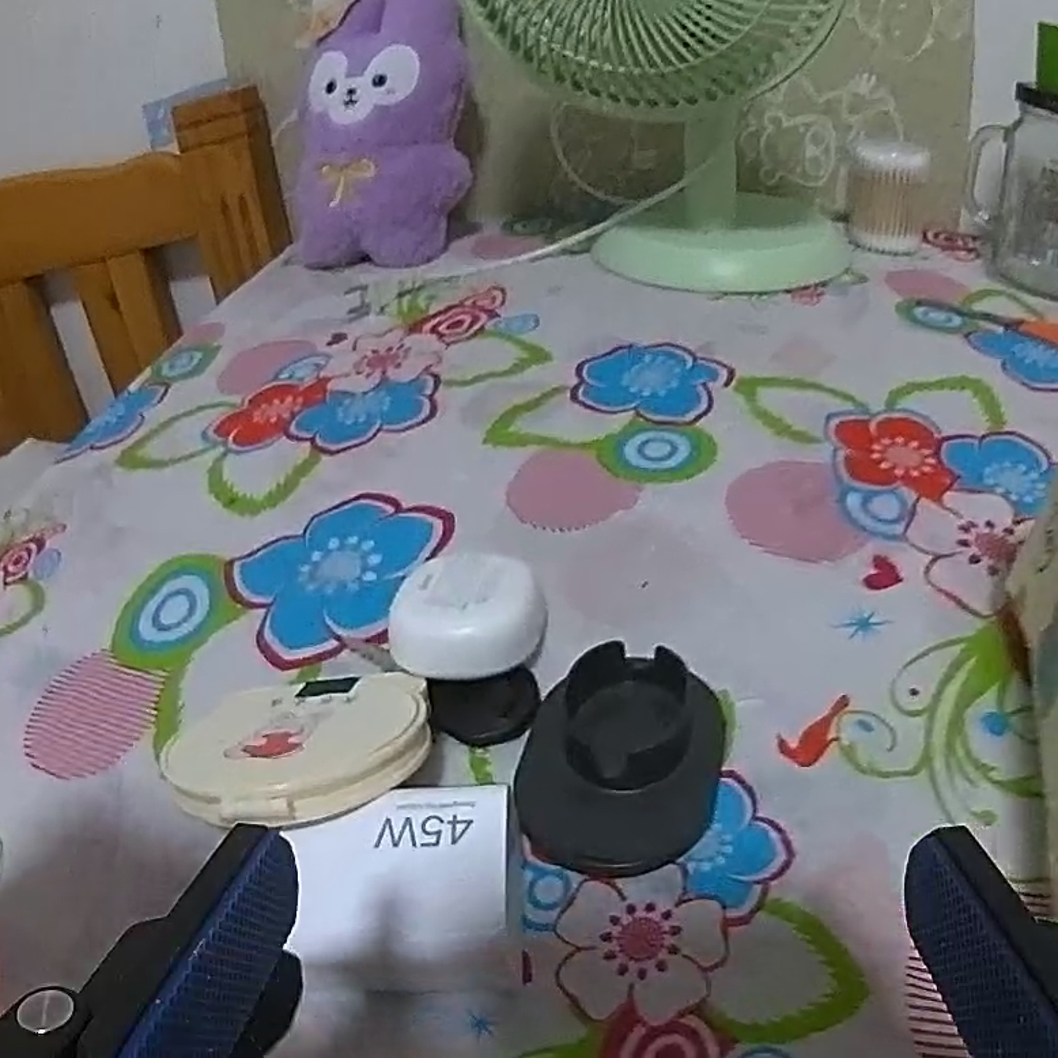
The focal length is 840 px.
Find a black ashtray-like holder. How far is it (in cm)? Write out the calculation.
Position in the image: (620, 754)
Opposite edges: (527, 740), (718, 782)
Size in the image = √((718 - 527)² + (782 - 740)²) = 196 px
Real size ≈ 5.4 cm
Distance from the camera = focal length · real size / size in the image = 840 · 5.4 / 196 = 23.1 cm
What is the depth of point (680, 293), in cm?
47.5
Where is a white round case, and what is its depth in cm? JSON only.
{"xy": [465, 612], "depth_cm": 23.7}
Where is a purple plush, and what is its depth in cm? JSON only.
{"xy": [381, 125], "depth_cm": 48.7}
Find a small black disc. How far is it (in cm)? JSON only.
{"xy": [484, 709], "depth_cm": 23.8}
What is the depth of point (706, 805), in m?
0.21
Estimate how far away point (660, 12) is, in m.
0.34
